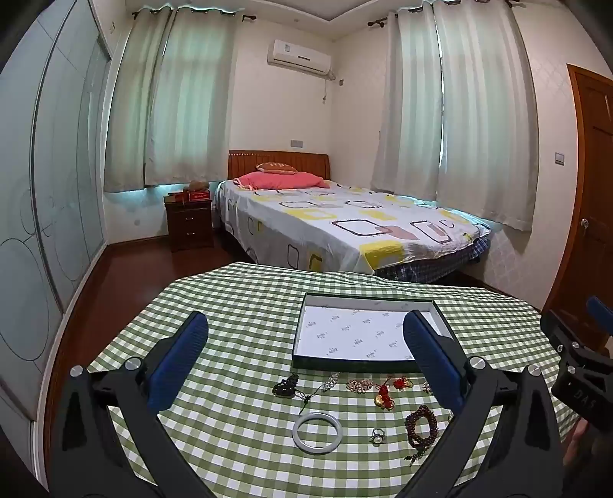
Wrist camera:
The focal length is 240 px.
Input: What's the range from the camera to the point at (448,231) in metres? Leave out the unit.
Output: 1.22
Input: Can you tell me which is farther away, the point at (386,54) or the point at (170,356)?
Output: point at (386,54)
Input: For my depth test, please say which of the point at (397,192) and the point at (281,140) is the farther object.
Output: point at (281,140)
Input: Need to know how much deeper the point at (165,242) is than the point at (368,202). (Unit: metres) Leave out the unit.
Output: 0.51
Input: What's the distance between the point at (386,54) and the point at (281,140) in metres? Leave out the unit.
Output: 1.66
